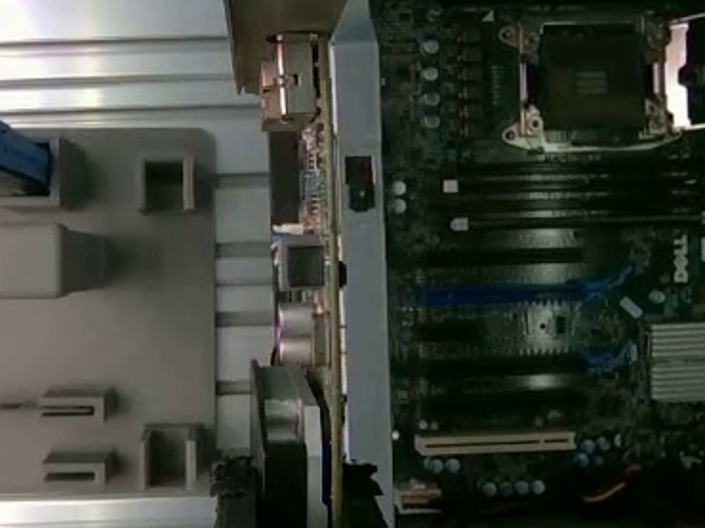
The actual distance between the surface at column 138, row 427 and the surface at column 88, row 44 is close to 222 mm.
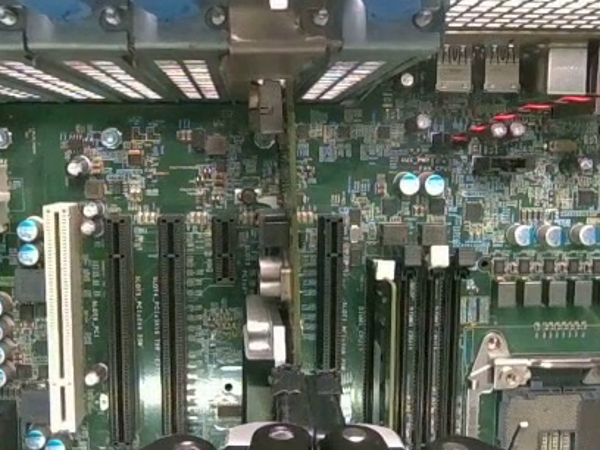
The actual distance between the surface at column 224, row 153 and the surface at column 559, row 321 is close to 152 mm.
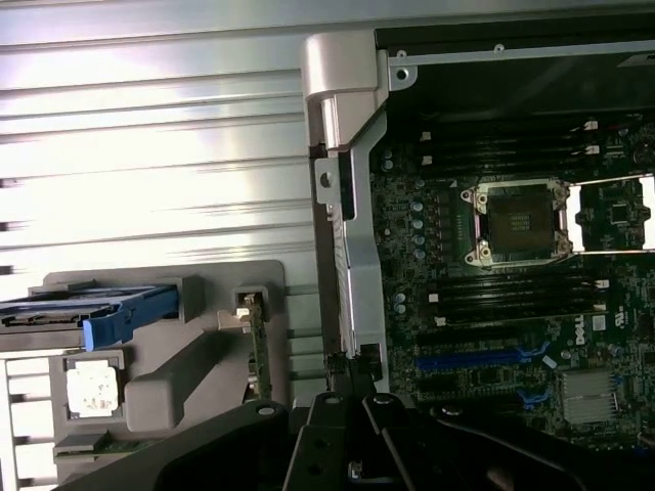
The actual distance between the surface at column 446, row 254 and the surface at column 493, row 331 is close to 82 mm.
